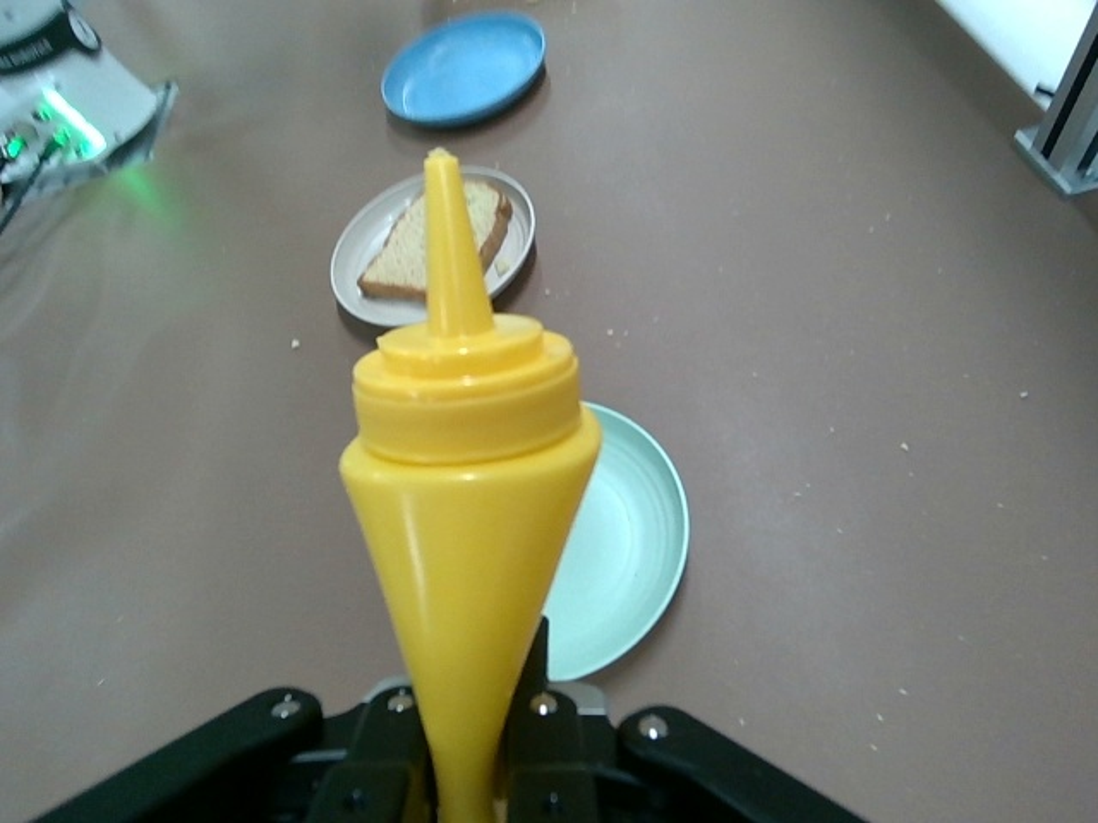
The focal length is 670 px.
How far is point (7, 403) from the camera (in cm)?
66.1
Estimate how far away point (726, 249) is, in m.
0.565
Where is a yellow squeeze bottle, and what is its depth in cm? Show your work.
Location: (467, 467)
Edges: (341, 457), (571, 522)
Size in the image = sqrt((571 - 341)^2 + (522 - 457)^2) = 239 px
Actual size: about 4.0 cm
Depth = focal length * actual size / size in the image = 670 * 4.0 / 239 = 11.2 cm
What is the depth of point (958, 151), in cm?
56.5
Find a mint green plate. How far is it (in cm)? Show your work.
Location: (623, 561)
Edges: (597, 669), (646, 434)
Size in the image = sqrt((646 - 597)^2 + (669 - 434)^2) = 240 px
Actual size: about 15.7 cm
Depth = focal length * actual size / size in the image = 670 * 15.7 / 240 = 43.8 cm
